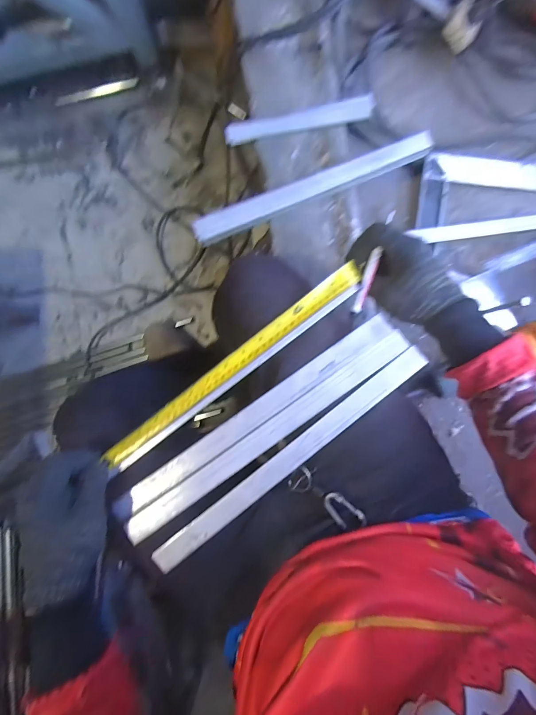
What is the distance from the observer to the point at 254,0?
51.6 cm

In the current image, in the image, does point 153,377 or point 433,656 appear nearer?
point 433,656

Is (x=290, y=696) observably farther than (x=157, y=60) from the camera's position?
No

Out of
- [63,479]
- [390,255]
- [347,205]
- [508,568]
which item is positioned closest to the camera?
[508,568]

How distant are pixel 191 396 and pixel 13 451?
86.0cm

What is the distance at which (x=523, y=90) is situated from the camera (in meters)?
0.595

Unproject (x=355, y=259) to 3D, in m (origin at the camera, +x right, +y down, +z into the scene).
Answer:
(0.106, -0.118, 0.396)

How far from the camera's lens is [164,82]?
898 mm

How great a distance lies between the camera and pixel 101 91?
36.90 inches

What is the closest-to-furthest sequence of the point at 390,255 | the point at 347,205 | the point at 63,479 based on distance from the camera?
the point at 63,479
the point at 390,255
the point at 347,205

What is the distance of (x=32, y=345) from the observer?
34.89 inches

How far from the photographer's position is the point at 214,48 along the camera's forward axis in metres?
0.880

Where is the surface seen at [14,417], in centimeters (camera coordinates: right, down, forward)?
(-77.6, 18.2, 100.0)

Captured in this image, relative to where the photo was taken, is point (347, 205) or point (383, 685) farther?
point (347, 205)

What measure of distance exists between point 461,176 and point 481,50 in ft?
0.698

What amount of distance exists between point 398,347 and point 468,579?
8.48 inches

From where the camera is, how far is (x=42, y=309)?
90.7 centimetres

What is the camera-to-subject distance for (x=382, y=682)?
0.222 meters

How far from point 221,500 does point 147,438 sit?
0.111 m

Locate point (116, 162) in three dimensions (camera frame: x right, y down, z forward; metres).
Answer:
(-0.431, -0.555, 0.929)

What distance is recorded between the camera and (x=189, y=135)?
0.922 metres

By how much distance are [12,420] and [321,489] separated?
1060 mm

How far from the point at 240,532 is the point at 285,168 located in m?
0.532
